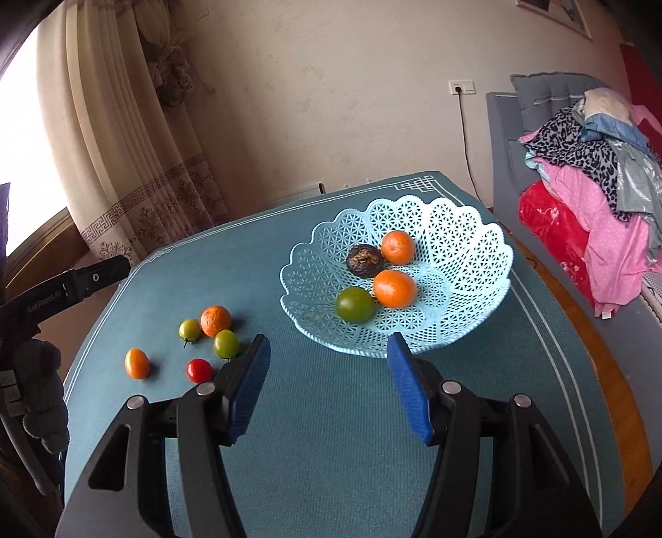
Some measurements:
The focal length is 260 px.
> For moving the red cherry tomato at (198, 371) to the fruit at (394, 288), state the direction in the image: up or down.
Up
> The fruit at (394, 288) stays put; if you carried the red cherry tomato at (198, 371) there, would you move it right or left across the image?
Right
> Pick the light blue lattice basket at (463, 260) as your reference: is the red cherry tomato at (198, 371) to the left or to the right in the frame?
Left
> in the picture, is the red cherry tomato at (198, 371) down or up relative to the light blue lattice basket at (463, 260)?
Down
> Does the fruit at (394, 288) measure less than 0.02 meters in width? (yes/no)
No
